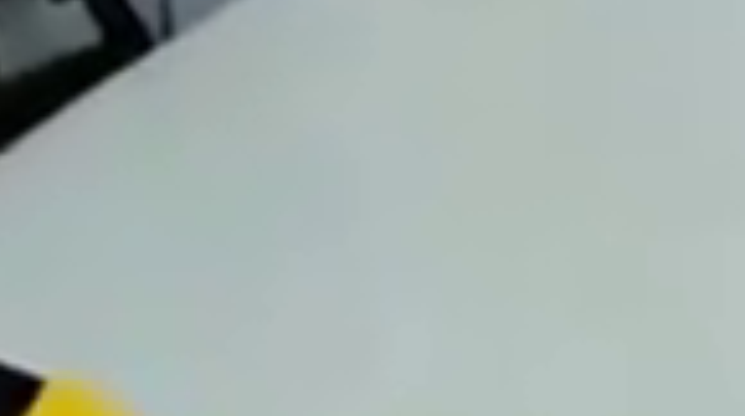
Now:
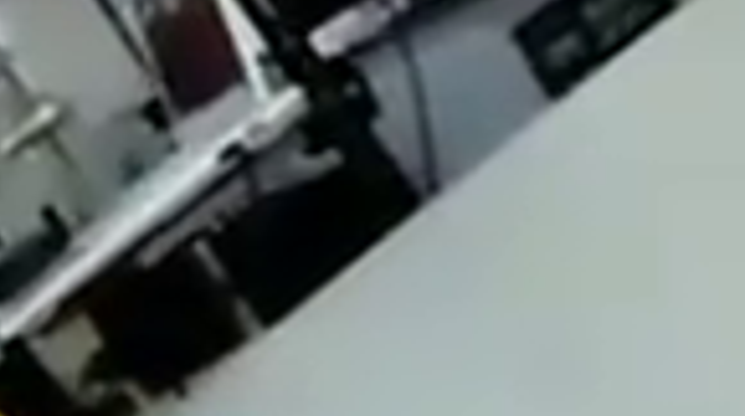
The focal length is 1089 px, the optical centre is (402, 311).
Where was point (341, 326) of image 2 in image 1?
[75, 155]
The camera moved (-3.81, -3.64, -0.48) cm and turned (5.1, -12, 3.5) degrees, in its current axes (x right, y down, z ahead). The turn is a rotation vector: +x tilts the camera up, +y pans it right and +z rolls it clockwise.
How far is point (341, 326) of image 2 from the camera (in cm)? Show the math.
Same point in image 1: (75, 155)
Lens distortion: too large to triangulate
Depth ~ 62.8 cm
